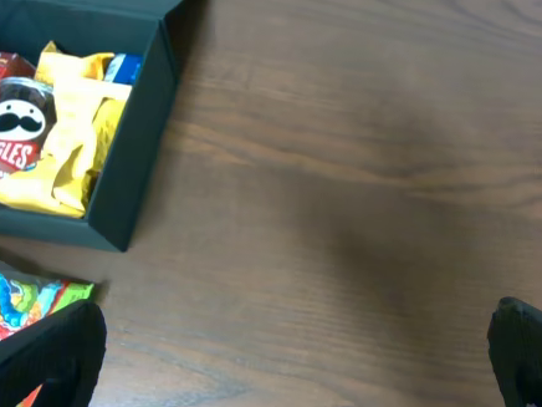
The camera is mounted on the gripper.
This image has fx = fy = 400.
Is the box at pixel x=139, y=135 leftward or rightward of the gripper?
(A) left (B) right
A
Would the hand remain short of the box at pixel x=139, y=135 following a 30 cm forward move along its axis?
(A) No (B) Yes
A
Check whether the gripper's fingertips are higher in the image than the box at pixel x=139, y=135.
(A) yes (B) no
B
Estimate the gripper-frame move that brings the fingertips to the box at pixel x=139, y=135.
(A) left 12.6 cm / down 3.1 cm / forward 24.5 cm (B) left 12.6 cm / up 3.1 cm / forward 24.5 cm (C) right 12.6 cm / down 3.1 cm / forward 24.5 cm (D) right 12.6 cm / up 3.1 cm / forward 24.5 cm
A
